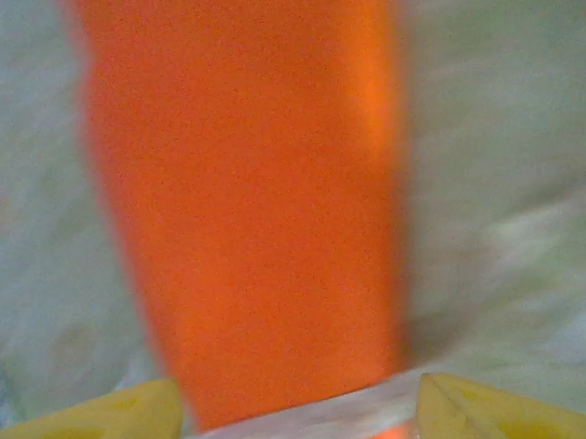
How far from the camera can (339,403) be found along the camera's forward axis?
0.236 meters

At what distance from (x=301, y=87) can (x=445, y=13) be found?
0.079 m

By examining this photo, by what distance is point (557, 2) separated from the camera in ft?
0.606

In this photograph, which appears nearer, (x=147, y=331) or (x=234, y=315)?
(x=234, y=315)

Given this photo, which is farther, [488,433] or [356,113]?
[356,113]

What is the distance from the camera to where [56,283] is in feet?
1.362

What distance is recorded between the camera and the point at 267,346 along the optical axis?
25.9cm

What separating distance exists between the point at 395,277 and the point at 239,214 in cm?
10.1

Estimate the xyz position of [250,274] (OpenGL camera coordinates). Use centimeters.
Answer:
(-2.6, -3.4, -26.0)

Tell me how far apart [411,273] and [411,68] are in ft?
0.355

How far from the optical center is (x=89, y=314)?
392 mm

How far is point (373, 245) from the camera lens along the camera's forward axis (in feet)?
0.736

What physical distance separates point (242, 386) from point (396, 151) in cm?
17.9

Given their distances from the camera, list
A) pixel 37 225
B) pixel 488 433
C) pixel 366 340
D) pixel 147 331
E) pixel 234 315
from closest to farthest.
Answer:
pixel 488 433, pixel 366 340, pixel 234 315, pixel 147 331, pixel 37 225

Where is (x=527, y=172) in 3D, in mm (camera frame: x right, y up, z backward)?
(110, 22, -197)

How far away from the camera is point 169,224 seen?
0.293 metres

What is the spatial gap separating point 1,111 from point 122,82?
0.227 metres

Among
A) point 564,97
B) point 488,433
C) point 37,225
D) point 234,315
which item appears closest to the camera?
point 488,433

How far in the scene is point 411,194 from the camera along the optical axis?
0.740 ft

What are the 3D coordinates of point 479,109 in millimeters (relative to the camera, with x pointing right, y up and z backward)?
(91, 53, -205)

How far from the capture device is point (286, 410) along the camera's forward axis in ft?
0.843

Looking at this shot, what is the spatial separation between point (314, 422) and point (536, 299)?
0.141 metres

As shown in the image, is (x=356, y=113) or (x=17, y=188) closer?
(x=356, y=113)
